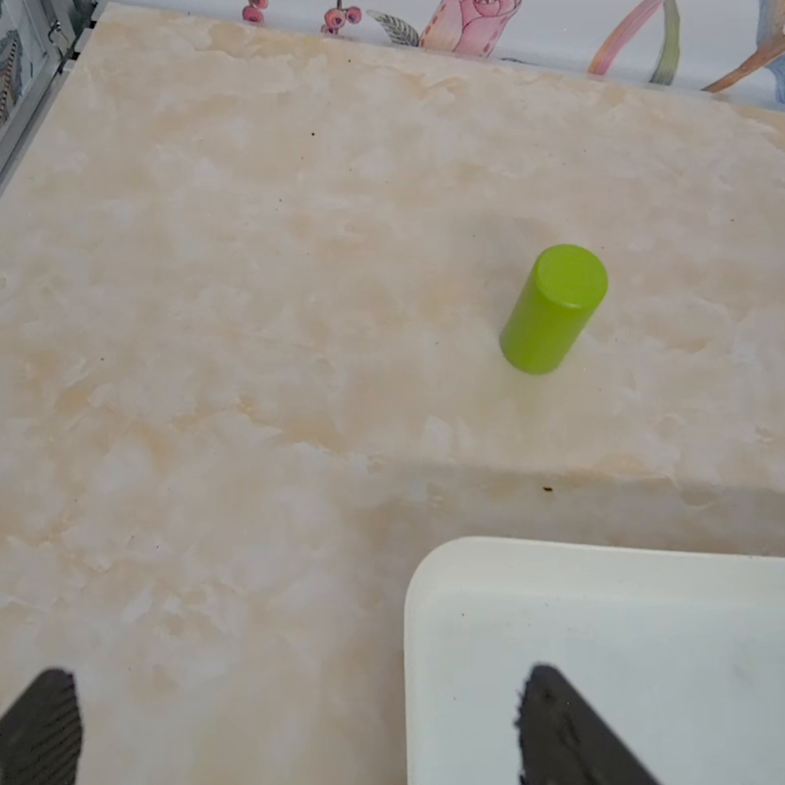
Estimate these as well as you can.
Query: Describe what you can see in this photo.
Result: A bright green cylinder sits on a beige, marble-patterned surface, with part of a white tray at the lower right. Two dark, ridged gripper fingers show at the bottom edge. Along the top is a white panel with colourful painted plant designs.
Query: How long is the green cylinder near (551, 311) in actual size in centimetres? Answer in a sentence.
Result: Along its longest axis, the green cylinder near (551, 311) measures 6.1 cm.
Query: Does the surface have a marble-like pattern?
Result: Yes, it does.
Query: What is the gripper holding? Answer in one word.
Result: Nothing
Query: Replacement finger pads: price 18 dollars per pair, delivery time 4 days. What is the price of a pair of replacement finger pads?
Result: A pair of replacement finger pads costs 18 dollars.
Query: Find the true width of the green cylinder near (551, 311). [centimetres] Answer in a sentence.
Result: The breadth of the green cylinder near (551, 311) is about 2.8 cm.
